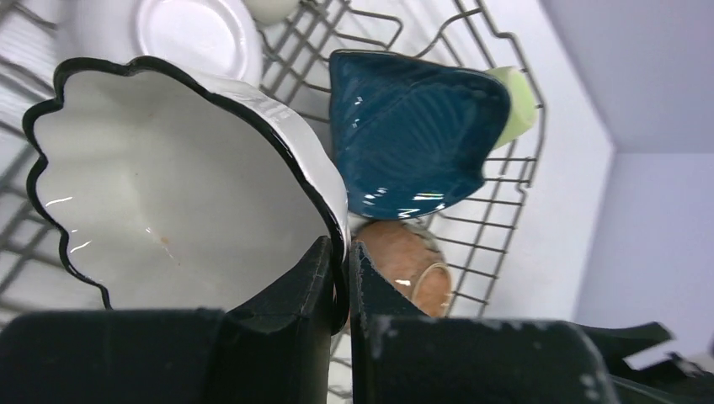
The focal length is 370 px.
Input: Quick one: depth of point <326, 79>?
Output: 0.330 meters
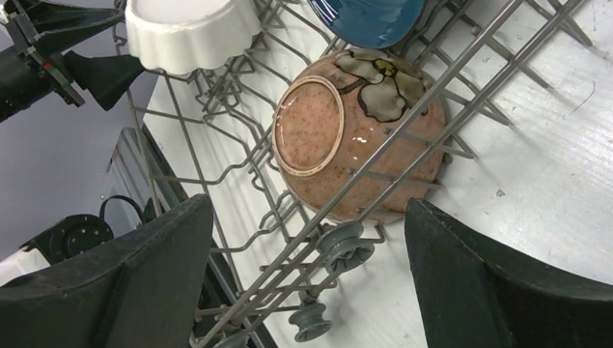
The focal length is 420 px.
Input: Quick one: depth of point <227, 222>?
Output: 0.455 meters
